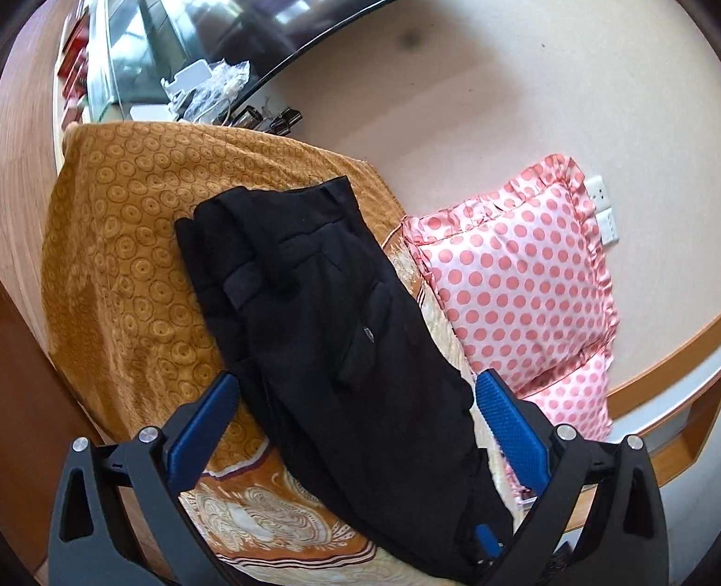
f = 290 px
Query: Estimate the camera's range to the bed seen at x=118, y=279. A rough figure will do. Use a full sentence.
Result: Looking through the camera, the bed seen at x=118, y=279 is about 8cm away.
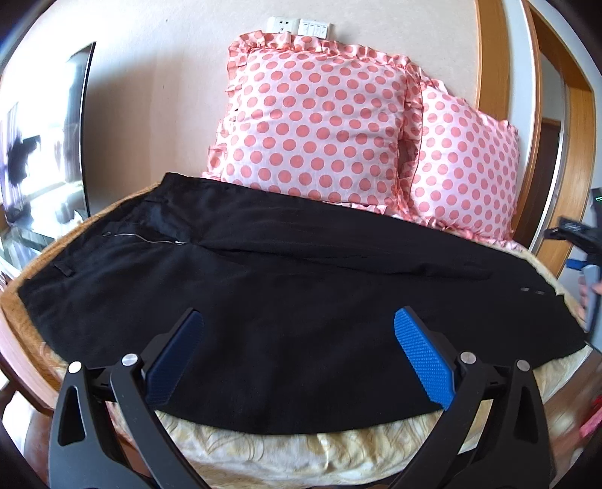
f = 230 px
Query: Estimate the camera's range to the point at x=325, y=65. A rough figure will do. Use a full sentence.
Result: Looking through the camera, the point at x=325, y=65 is about 43cm away.
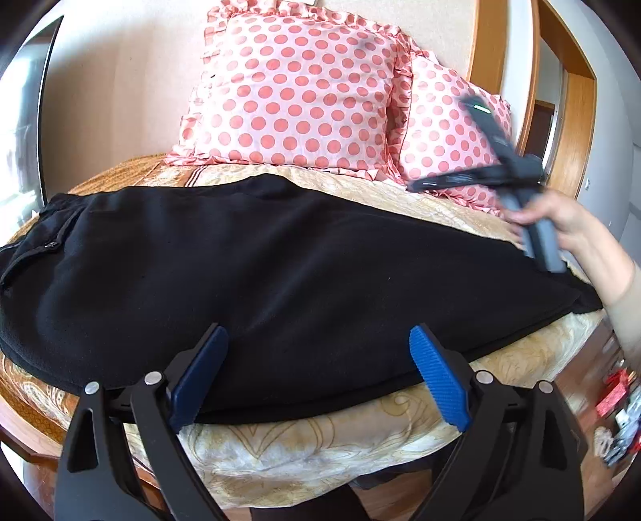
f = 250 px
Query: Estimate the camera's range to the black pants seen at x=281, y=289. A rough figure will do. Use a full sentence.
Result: Looking through the camera, the black pants seen at x=281, y=289 is about 16cm away.
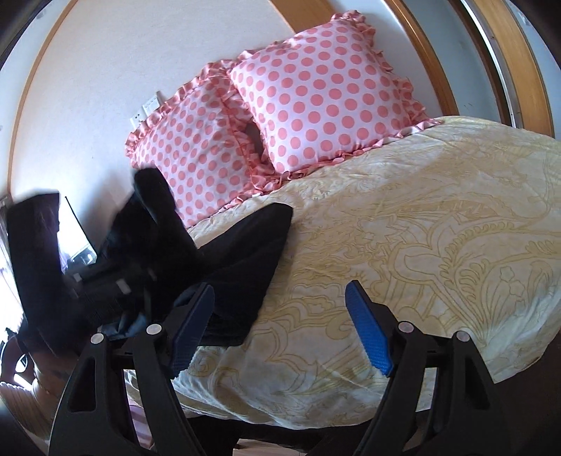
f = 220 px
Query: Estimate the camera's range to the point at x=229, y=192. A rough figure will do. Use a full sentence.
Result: Looking through the camera, the point at x=229, y=192 is about 58cm away.
